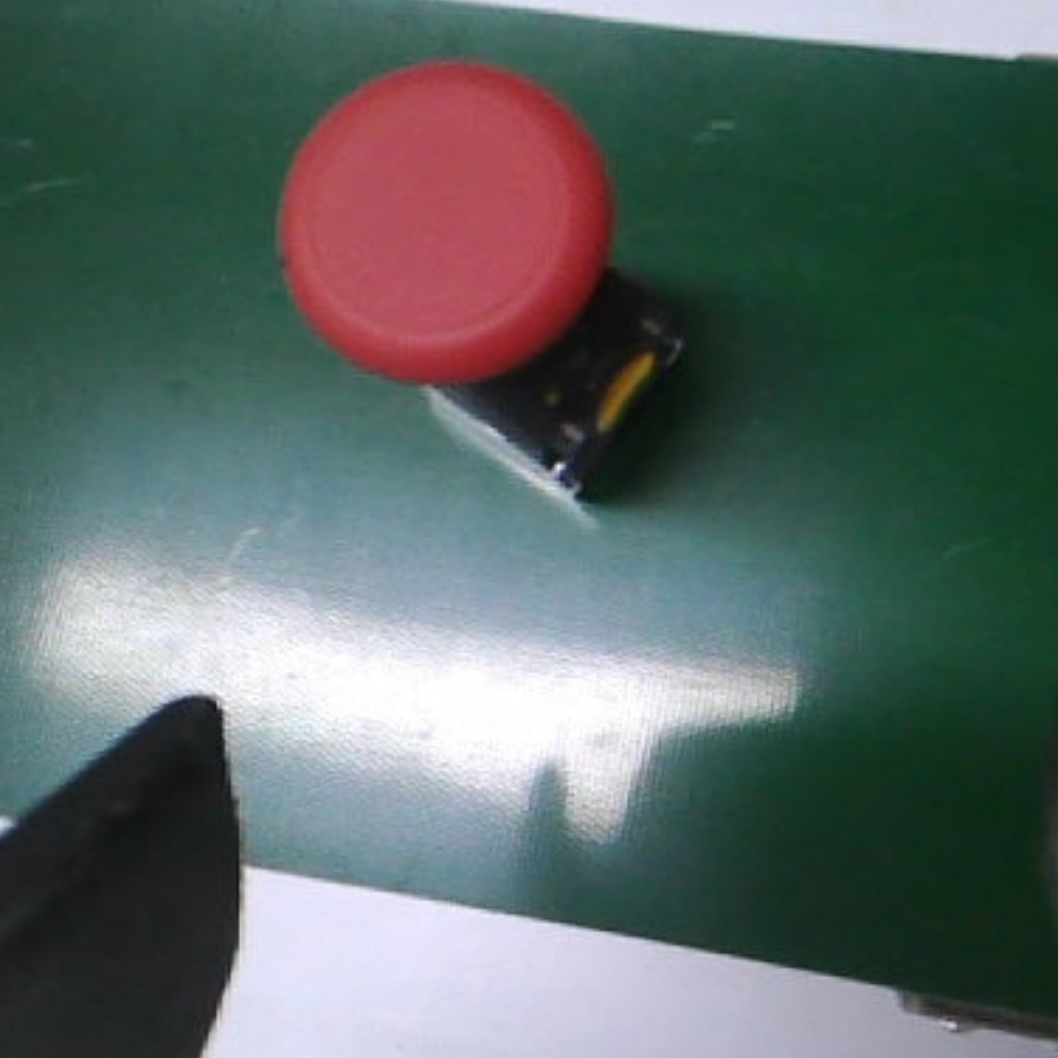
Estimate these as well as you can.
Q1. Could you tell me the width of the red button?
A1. 0.036 m

